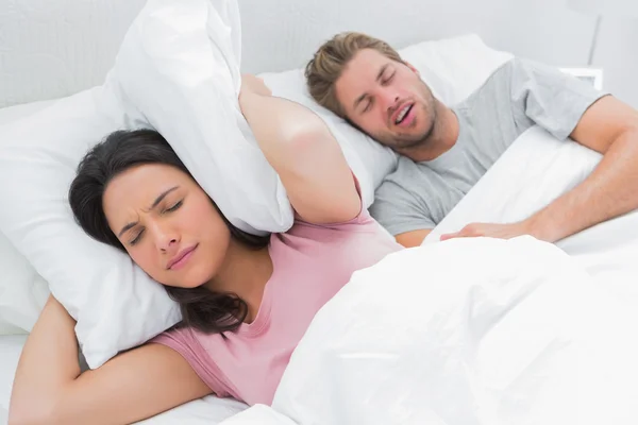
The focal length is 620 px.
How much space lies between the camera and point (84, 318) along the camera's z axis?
0.91 m

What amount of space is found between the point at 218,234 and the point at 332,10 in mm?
822

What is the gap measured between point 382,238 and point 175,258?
0.32 meters

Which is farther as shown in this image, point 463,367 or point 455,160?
point 455,160

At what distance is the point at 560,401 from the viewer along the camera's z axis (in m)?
0.64

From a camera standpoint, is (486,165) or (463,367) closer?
(463,367)

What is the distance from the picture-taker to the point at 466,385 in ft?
2.23

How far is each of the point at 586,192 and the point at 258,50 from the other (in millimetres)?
777

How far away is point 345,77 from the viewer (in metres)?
1.39

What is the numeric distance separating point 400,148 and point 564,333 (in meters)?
0.78

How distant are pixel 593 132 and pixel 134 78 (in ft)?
2.88

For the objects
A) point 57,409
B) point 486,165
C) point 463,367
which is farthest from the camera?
point 486,165

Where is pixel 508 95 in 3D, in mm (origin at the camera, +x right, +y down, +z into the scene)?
(430, -266, 1409)

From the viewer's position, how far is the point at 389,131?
1.38m

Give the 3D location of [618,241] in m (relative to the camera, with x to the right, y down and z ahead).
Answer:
(0.50, 0.05, 1.04)

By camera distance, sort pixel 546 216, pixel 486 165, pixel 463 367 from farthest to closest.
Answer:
pixel 486 165 → pixel 546 216 → pixel 463 367

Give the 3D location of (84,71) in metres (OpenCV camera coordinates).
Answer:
(-0.47, -0.28, 1.24)

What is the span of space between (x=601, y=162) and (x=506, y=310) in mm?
588

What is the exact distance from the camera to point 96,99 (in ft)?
3.60

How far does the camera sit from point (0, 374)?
3.10 feet

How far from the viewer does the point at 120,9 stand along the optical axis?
1225mm

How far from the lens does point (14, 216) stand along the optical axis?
95cm

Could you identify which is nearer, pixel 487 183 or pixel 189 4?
pixel 189 4
